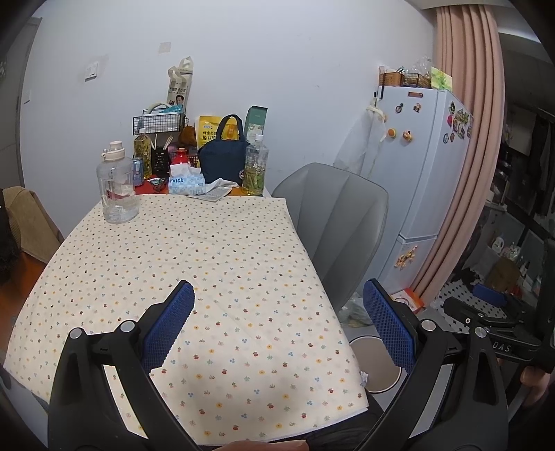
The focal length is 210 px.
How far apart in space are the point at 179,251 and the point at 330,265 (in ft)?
1.81

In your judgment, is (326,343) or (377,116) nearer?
(326,343)

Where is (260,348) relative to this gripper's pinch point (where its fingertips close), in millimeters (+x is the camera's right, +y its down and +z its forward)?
(-25, 158, 154)

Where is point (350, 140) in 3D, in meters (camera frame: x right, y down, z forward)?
(0.473, -0.528, 1.247)

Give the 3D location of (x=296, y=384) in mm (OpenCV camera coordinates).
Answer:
(26, 228, 237)

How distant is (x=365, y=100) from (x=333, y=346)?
1.39m

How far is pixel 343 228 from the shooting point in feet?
2.46

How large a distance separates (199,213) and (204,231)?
10.7 centimetres

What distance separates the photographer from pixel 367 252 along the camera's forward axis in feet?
2.04

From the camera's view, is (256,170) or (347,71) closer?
(256,170)

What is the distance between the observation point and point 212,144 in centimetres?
79.3

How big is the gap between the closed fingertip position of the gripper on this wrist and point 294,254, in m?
0.40

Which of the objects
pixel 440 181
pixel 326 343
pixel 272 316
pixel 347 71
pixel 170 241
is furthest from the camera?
pixel 347 71

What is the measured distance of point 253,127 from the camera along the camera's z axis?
1.03 metres

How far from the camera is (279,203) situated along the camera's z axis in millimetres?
774

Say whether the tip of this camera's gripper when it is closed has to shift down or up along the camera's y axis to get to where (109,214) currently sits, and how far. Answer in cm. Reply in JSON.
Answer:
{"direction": "up", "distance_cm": 5.8}

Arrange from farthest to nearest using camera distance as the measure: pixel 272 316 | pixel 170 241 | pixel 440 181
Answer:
pixel 440 181 > pixel 170 241 > pixel 272 316

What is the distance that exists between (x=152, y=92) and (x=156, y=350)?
1.24 metres

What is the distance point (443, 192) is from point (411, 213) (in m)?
0.29

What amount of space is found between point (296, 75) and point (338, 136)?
1.551 ft

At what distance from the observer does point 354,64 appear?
101.1 centimetres

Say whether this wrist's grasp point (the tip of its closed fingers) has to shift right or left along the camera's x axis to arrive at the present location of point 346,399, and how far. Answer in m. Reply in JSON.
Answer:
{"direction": "right", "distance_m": 0.098}

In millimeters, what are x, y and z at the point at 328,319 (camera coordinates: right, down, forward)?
(93, 177, 353)

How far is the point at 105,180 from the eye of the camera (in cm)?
43.0

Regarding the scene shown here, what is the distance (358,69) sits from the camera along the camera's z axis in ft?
3.38

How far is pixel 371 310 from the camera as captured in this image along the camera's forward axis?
100 millimetres

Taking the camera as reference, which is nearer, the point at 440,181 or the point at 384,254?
the point at 440,181
